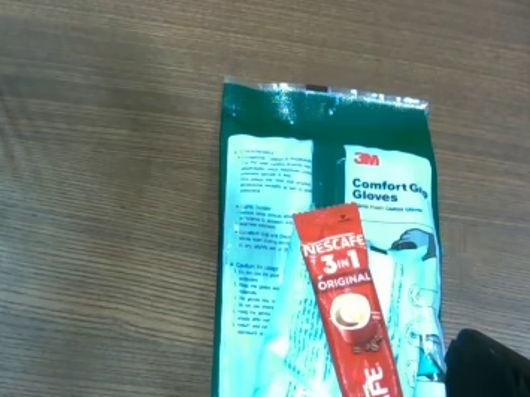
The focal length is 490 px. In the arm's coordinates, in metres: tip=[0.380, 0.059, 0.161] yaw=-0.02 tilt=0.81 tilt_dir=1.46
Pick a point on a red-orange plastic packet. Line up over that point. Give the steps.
Red-orange plastic packet: at (329, 226)
Where the gripper would land: (165, 362)
Error right in the picture ~ 0.076 m
Error up in the picture ~ 0.064 m
Picture right, in the arm's axes = (cos(yaw), sin(yaw)) = (cos(-0.02), sin(-0.02)) = (1.000, -0.020)
Picture up, in the arm's axes = (-sin(yaw), cos(yaw)) = (0.020, 1.000)
Move = error right * picture right + error up * picture up = 0.076 * (1.000, -0.020) + 0.064 * (0.020, 1.000) = (0.077, 0.062) m
Target = tip + move = (0.380, 0.059) + (0.077, 0.062) = (0.457, 0.121) m
Length of the move = sqrt(0.077**2 + 0.062**2) = 0.099 m
Lined up already (within 0.02 m)? 0.099 >= 0.02, so no
